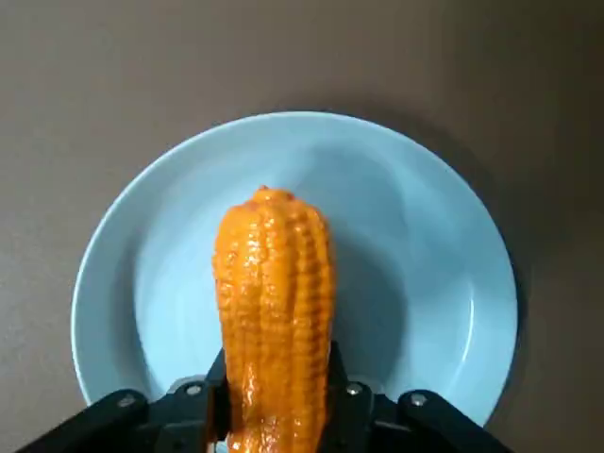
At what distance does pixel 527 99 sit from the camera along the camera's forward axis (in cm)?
15.7

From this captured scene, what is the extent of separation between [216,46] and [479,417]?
19.8cm

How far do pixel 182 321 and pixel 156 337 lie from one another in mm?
15

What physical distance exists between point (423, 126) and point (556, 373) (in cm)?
14.3

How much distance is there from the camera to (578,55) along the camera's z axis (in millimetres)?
155

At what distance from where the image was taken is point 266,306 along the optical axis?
0.10 meters

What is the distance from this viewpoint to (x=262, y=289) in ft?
0.34

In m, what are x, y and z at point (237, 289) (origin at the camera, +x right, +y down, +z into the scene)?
(-0.019, 0.018, 0.106)

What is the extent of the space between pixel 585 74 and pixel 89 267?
0.729 ft

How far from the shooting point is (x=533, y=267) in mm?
172

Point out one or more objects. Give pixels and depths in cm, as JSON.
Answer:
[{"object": "light blue plate", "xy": [425, 284], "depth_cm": 16.7}, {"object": "orange corn", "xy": [275, 302], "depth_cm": 10.4}]

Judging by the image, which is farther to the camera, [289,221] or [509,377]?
[509,377]

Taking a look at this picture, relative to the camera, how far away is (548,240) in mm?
170

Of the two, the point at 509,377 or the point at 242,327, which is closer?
the point at 242,327

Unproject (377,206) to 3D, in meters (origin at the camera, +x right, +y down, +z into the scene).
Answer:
(0.032, -0.010, 0.159)

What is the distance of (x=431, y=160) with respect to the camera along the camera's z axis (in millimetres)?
145

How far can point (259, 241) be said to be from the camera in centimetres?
10.3

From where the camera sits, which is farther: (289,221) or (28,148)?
(28,148)
